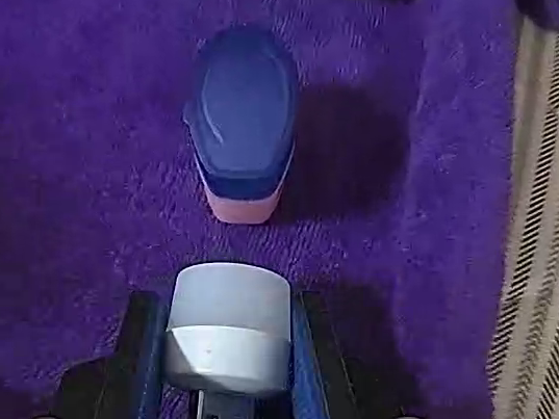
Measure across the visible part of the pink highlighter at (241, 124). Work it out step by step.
Actual size ≈ 2.1 cm
Edge pixels: (185, 119), (293, 129)
Size in the image = √((293 − 185)² + (129 − 119)²) = 108 px
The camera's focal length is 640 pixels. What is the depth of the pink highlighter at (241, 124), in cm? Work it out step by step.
Distance = focal length × actual size ÷ size in the image = 640 × 2.1 ÷ 108 = 12.4 cm
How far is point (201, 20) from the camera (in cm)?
17.3
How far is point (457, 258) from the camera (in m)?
0.11
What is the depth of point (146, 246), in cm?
14.4
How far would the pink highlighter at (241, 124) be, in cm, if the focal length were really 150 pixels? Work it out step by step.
Distance = focal length × actual size ÷ size in the image = 150 × 2.1 ÷ 108 = 2.9 cm
